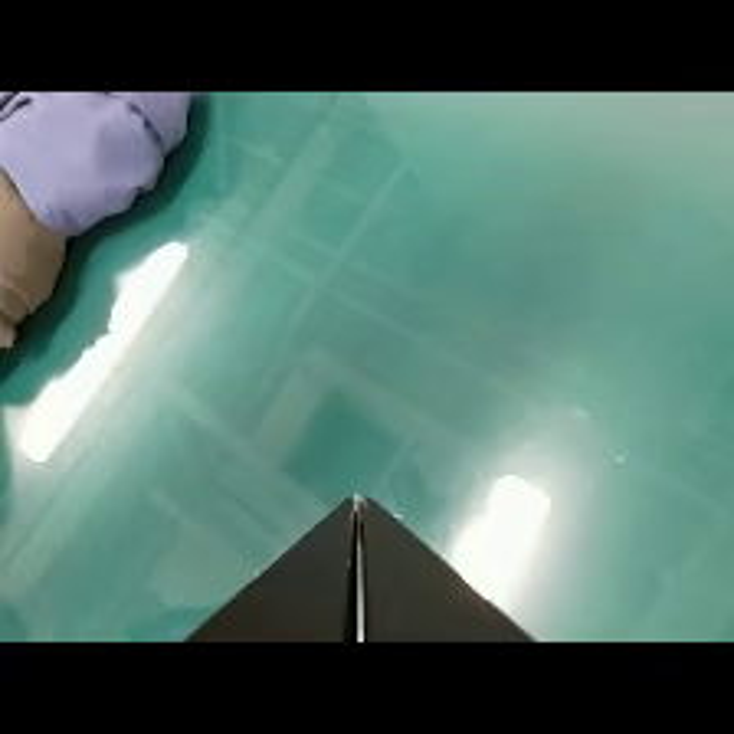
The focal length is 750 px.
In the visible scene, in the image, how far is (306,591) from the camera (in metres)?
0.12

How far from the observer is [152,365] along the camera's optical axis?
58.6 cm

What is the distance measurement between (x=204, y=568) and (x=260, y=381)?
5.34 inches

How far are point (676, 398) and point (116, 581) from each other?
0.39m

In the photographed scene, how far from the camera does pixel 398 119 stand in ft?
1.81

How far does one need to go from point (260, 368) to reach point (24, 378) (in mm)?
236

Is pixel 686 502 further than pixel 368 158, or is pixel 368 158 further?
pixel 368 158

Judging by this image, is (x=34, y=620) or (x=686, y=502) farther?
(x=34, y=620)

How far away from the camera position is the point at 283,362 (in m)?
0.53

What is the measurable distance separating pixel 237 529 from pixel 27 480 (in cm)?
20.7

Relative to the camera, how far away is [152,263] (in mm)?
619

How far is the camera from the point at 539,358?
45.4 centimetres

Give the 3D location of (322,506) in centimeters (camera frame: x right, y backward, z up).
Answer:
(0.3, -48.6, -6.4)

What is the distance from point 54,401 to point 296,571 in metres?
0.54

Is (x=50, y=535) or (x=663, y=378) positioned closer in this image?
(x=663, y=378)

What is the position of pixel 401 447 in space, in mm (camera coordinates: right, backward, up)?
(52, -475, -25)

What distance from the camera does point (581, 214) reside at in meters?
0.47

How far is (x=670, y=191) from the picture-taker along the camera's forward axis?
449mm

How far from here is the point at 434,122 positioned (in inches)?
21.12

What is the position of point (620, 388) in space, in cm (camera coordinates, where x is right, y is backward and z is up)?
(17.2, -42.7, 1.1)

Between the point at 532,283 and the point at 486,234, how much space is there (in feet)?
0.16
